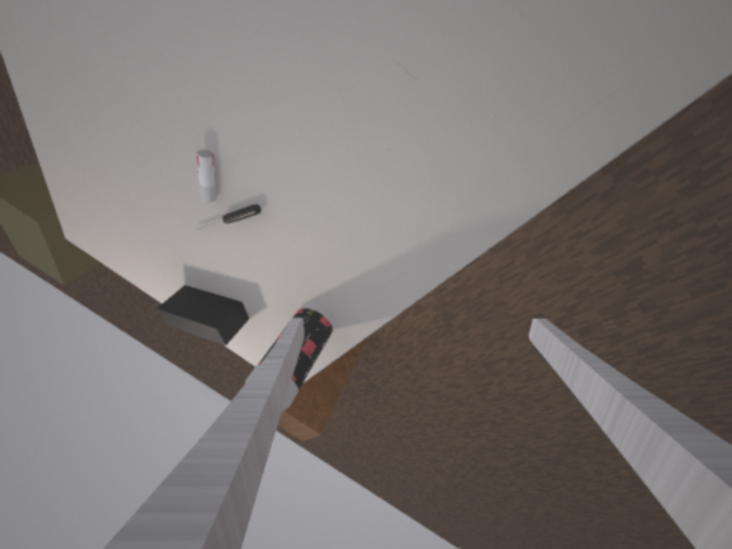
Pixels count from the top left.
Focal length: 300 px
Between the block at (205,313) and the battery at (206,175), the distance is 0.275 m.
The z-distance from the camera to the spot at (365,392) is 2.586 m.
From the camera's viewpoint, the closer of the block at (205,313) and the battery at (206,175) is the battery.
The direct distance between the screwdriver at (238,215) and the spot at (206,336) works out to 0.277 m.
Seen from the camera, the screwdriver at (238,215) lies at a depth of 0.397 m.
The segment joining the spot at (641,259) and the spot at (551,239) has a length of 0.308 m.
